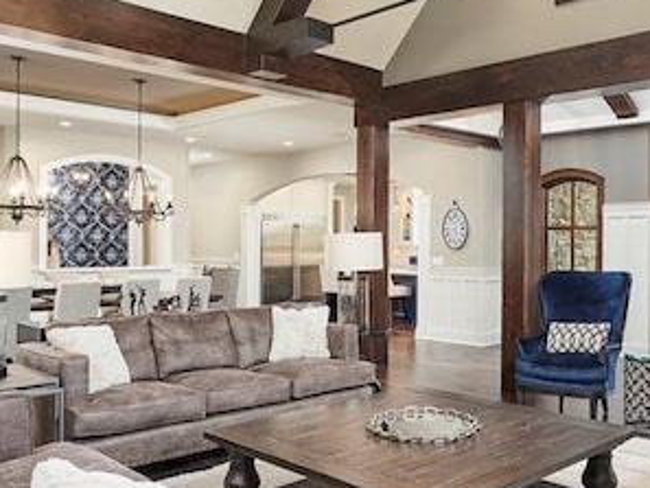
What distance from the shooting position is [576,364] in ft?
16.4

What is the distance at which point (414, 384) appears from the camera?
6.68 m

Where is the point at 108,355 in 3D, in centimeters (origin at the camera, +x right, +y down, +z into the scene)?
(-127, 67, 453)

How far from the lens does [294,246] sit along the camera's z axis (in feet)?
42.1

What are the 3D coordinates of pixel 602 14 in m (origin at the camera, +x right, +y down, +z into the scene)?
(2.17, -1.79, 5.39)

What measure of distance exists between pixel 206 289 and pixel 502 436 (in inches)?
213

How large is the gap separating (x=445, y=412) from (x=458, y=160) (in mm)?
6405

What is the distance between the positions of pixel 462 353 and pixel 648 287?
2320mm

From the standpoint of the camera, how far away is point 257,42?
5.99 metres

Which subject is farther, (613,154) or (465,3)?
(613,154)

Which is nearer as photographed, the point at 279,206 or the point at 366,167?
the point at 366,167

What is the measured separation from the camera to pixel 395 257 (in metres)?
13.2

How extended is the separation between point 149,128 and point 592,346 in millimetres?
6609

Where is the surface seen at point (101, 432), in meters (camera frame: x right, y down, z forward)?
(-1.17, 1.00, 4.05)

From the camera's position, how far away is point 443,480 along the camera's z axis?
2.69 metres

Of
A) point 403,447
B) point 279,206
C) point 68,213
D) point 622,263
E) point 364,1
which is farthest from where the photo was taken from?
point 279,206

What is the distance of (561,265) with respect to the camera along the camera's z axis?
30.0ft

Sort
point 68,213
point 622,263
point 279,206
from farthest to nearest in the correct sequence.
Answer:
point 279,206 > point 68,213 > point 622,263

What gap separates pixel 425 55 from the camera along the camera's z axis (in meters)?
6.79

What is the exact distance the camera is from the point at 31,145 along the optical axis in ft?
31.2

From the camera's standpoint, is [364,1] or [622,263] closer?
[364,1]

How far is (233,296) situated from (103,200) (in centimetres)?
256

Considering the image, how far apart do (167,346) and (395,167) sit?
5.94m
